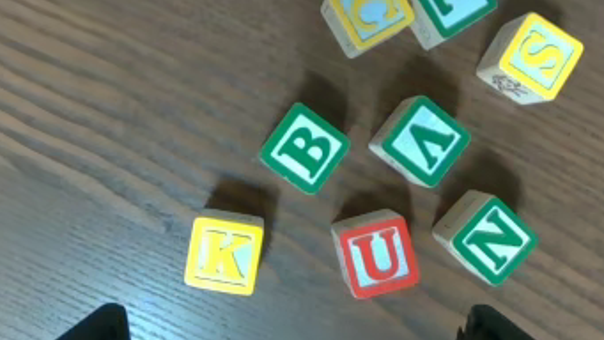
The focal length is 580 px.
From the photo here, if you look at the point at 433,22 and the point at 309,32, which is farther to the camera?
the point at 309,32

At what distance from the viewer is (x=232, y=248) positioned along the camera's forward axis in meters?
0.248

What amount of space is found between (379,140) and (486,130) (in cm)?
6.1

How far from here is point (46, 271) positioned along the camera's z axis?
273 mm

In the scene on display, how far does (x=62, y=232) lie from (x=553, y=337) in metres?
0.244

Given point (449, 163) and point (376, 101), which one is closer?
point (449, 163)

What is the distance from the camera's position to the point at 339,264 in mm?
282

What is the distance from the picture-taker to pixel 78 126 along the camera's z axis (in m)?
0.271

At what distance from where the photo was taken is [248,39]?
0.274 meters

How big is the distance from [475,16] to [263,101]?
104 millimetres

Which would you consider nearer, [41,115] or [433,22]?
[433,22]

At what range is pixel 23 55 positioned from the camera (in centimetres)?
26.8

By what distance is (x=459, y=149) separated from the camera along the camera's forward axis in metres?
0.253

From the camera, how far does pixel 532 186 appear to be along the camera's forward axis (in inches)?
11.28

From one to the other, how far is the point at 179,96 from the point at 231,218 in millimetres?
66

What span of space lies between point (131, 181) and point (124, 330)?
0.187 m

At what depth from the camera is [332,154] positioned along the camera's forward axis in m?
0.249

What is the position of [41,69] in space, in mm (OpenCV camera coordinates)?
(-124, -48, 269)

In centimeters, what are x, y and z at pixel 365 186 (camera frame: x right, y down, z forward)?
(3.1, 0.8, 28.1)

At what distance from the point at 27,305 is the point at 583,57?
0.972 feet

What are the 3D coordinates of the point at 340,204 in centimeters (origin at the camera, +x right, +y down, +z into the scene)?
(1.9, 1.6, 28.1)
